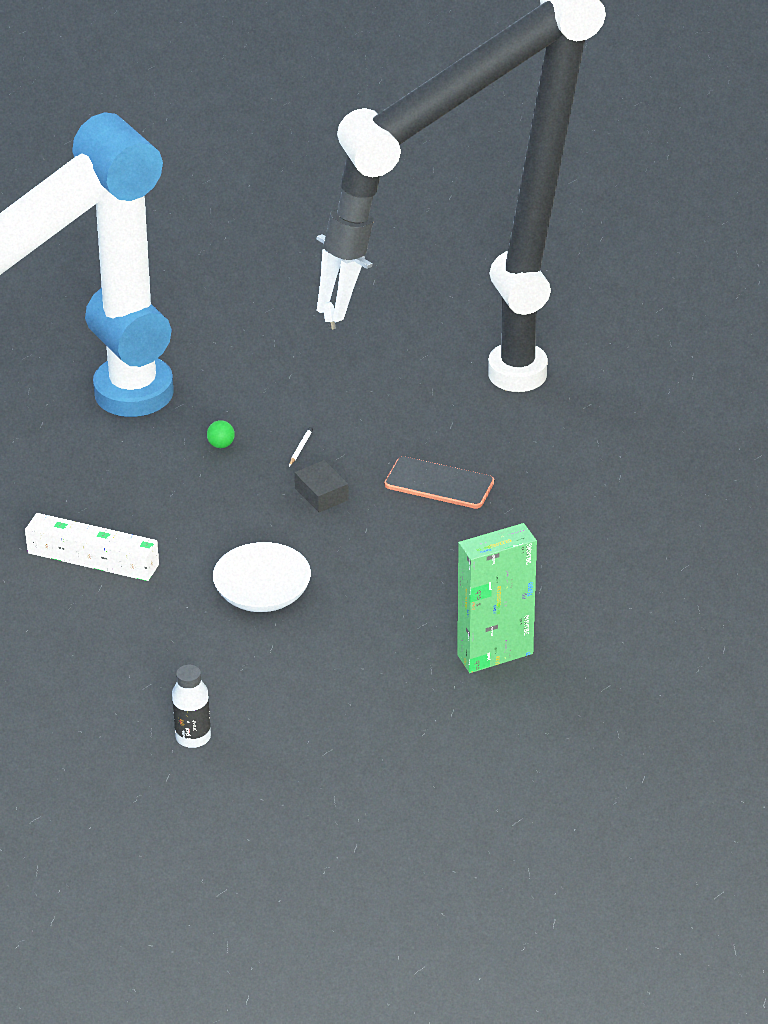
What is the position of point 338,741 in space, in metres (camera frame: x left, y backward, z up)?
(0.058, -3.507, -0.291)

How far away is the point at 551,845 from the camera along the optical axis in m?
3.366

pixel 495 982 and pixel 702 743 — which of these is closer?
pixel 495 982

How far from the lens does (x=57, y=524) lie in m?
3.771

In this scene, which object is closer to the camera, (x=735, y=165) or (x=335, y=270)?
(x=335, y=270)

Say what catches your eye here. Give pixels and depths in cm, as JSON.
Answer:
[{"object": "phone", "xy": [439, 482], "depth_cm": 388.8}, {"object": "bowl", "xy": [261, 576], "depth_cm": 374.5}]

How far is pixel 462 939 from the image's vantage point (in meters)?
3.252

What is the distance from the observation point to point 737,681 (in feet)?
11.758

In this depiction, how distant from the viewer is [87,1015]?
3.171 metres

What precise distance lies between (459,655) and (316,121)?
1.337 meters

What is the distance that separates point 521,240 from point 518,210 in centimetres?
4.4

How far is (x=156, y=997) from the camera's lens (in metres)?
3.190

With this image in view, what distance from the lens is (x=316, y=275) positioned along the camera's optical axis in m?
4.292

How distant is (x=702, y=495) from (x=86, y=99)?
142.9cm

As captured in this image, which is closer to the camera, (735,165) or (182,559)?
(182,559)

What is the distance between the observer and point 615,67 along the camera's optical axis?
475.8 cm

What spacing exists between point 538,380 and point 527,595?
22.99 inches

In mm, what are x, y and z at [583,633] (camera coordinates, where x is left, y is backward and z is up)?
(-264, -3657, -161)
